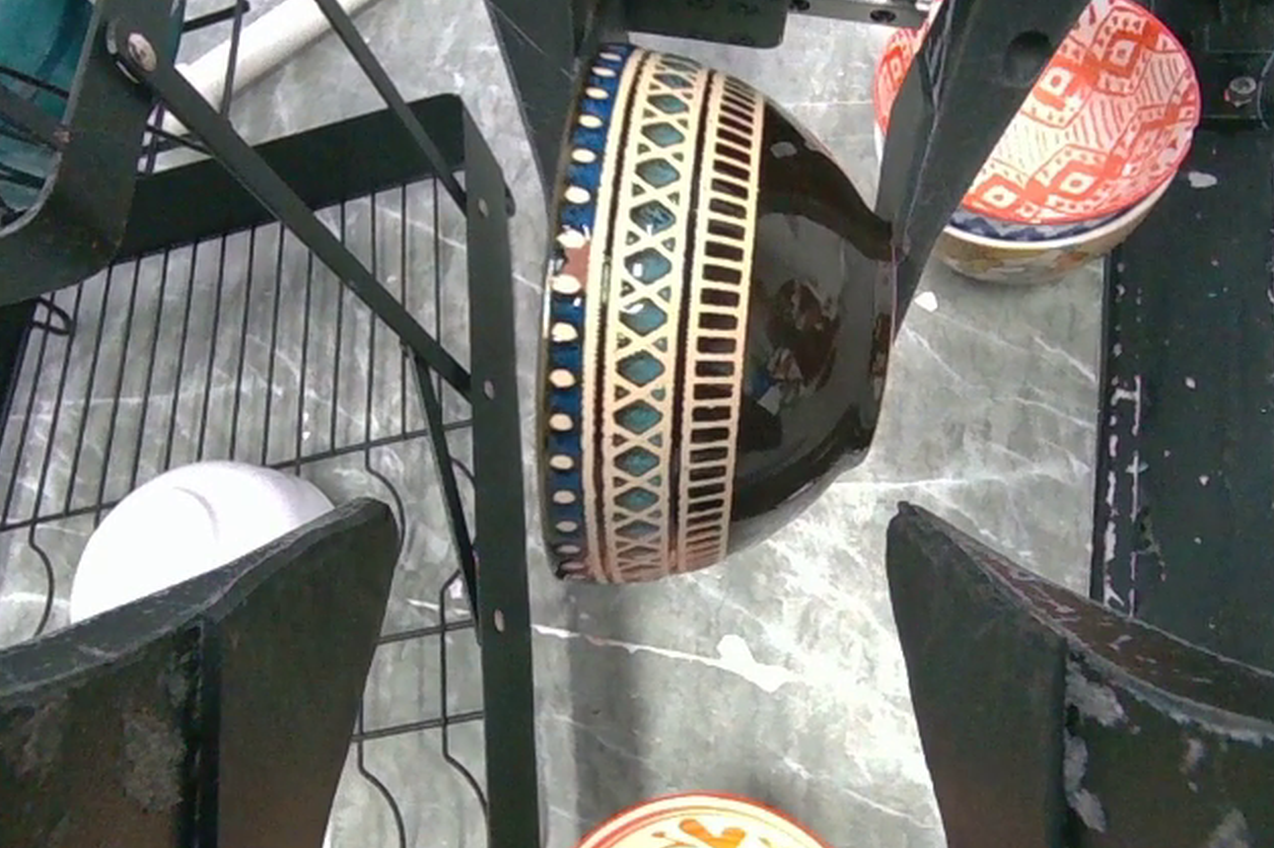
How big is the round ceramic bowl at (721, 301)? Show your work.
Physical size ≈ 8.8 cm
Opposite edges: (700, 566), (735, 80)
Size in pixels = sqrt((735 - 700)^2 + (566 - 80)^2) = 487 px
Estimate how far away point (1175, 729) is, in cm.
6.3
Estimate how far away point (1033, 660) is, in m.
0.087
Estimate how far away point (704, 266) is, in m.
0.139
